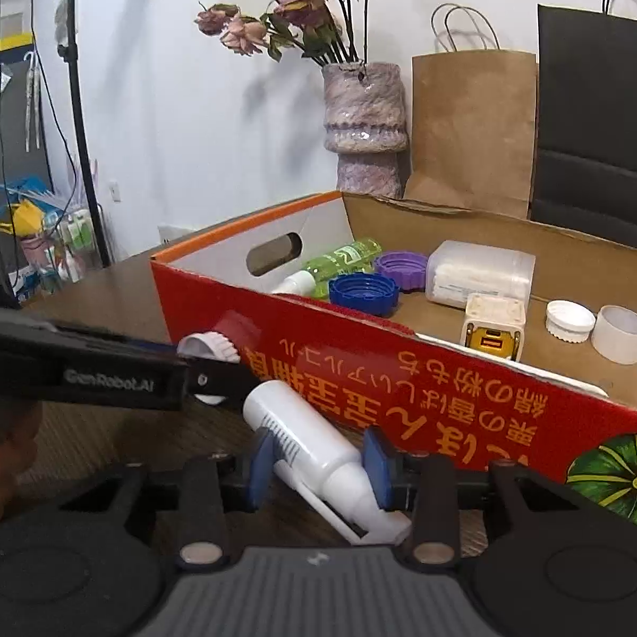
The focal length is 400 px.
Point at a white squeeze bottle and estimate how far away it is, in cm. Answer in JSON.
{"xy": [319, 465], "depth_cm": 12.8}
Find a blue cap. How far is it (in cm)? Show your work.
Pixel: (364, 292)
Endpoints: (329, 283), (398, 300)
Size in the image = sqrt((398 - 329)**2 + (300 - 283)**2) = 71 px
True size ~ 5.6 cm
Depth = focal length * true size / size in the image = 400 * 5.6 / 71 = 31.5 cm
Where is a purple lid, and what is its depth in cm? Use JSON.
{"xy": [402, 266], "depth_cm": 33.0}
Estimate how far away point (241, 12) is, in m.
0.638
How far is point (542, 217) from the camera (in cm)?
41.9
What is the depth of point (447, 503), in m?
0.072
